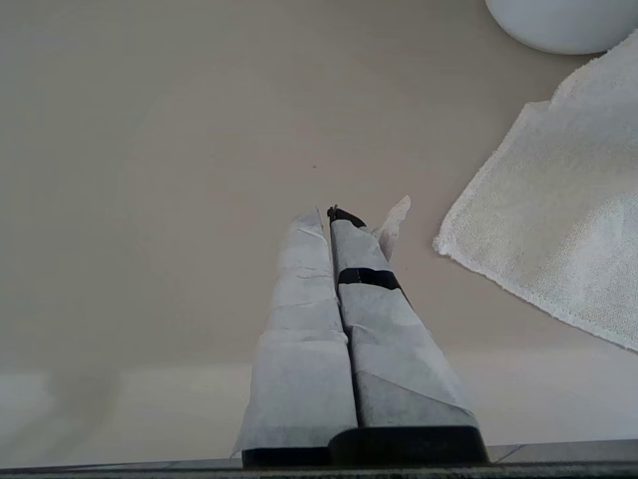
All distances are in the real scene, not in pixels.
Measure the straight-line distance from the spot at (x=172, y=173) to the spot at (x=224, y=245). 2.6in.
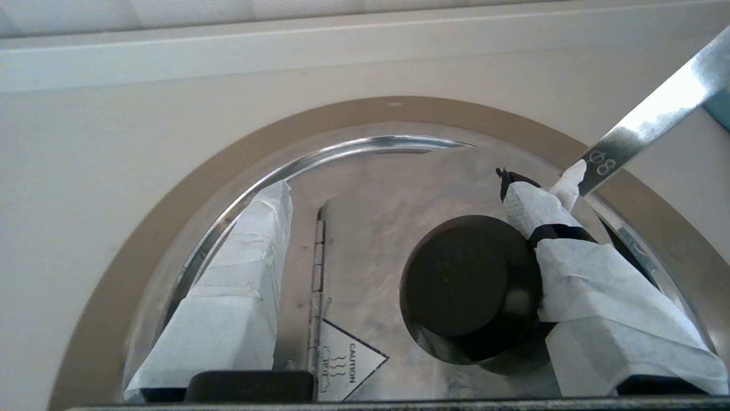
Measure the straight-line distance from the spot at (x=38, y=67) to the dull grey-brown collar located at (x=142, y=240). 7.0in.
